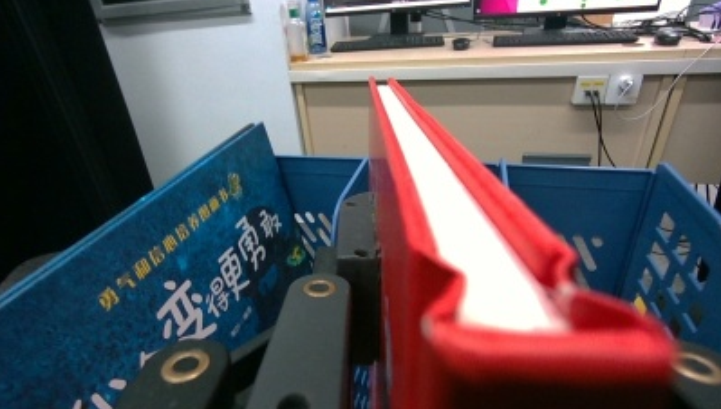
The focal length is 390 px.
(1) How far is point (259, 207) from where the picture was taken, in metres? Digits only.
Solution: 0.252
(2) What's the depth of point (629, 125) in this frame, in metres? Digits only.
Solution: 1.205
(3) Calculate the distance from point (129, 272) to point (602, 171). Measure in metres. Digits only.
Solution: 0.245
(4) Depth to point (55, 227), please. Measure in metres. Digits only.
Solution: 1.512
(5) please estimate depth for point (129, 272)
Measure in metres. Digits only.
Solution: 0.159
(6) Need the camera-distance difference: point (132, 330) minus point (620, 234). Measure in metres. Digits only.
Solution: -0.079
